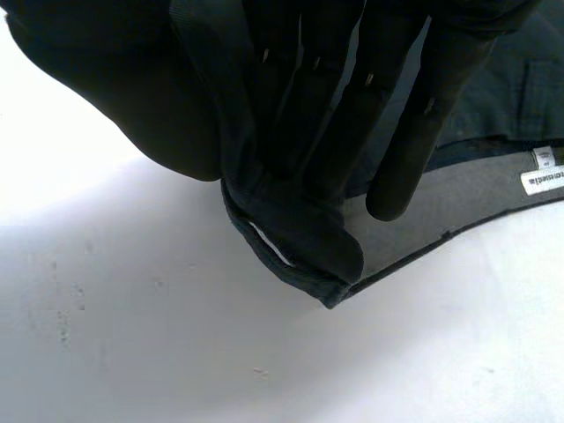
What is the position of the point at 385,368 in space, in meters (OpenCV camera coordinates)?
(0.066, 0.099, 0.212)

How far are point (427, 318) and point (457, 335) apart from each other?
0.023 metres

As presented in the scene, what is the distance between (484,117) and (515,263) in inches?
4.30

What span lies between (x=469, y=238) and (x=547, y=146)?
105 millimetres

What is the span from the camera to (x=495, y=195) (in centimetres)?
24.7

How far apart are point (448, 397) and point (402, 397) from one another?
0.103ft

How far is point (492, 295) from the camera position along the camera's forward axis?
0.233 meters

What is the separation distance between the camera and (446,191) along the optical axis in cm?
24.1

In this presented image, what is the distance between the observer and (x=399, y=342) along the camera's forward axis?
0.711 ft

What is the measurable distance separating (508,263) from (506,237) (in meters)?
0.018

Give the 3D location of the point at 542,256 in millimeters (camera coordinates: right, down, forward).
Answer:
(189, 35, 246)

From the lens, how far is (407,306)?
0.730ft

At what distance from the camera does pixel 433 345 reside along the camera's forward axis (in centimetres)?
22.0

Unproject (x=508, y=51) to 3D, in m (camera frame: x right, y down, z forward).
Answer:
(0.179, -0.123, 0.268)

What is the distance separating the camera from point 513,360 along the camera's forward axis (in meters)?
0.228

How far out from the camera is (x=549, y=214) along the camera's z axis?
9.94 inches

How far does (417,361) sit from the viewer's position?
0.216 m

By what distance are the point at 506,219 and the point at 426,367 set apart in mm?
118
